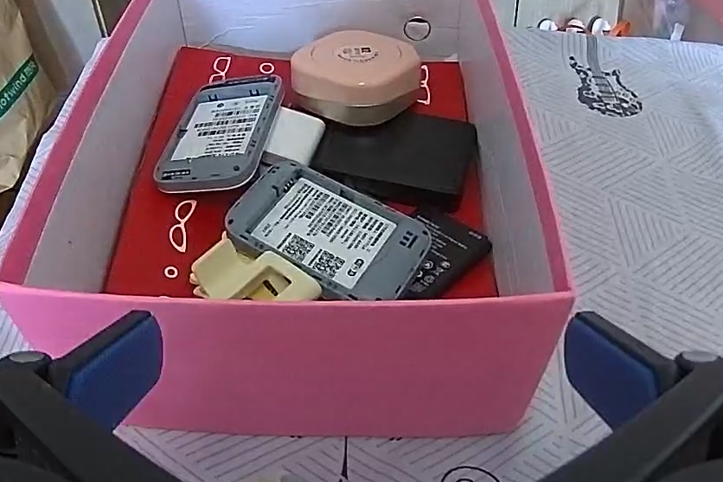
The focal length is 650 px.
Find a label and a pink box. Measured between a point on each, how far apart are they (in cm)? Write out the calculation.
Label: at (315, 228), depth: about 32.7 cm
Pink box: at (378, 369), depth: about 22.7 cm
Gap across the image: about 5.2 cm
Depth gap = 32.7 - 22.7 = 10.0 cm
Distance = sqrt(gap across the image^2 + depth gap^2) = sqrt(5.2^2 + 10.0^2) = 11.3 cm
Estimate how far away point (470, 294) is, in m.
0.32
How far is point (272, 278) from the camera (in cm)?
30.2
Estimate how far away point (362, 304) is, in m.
0.20
